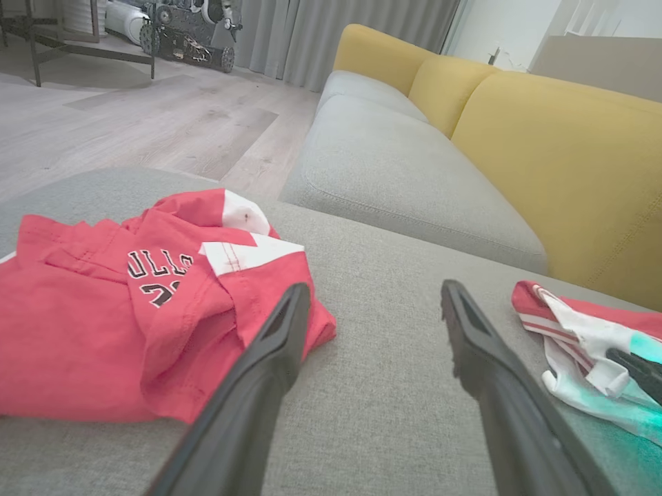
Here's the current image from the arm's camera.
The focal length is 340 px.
### distance camera pixel [228, 115]
I need it in millimeters. Answer in JSON.
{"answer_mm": 1979}

### distance camera pixel [367, 293]
I need it in millimeters. Answer in JSON.
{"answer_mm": 299}

### distance camera pixel [101, 202]
I need it in millimeters. Answer in JSON.
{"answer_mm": 344}

### distance camera pixel [220, 154]
I need it in millimeters. Answer in JSON.
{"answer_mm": 1477}

### distance camera pixel [545, 444]
I need it in millimeters. Answer in JSON.
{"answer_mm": 51}

### distance camera pixel [472, 459]
I need it in millimeters. Answer in JSON.
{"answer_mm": 189}

### What's the depth of pixel [547, 370] in this frame? I need it in millimeters. Answer in JSON.
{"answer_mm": 261}

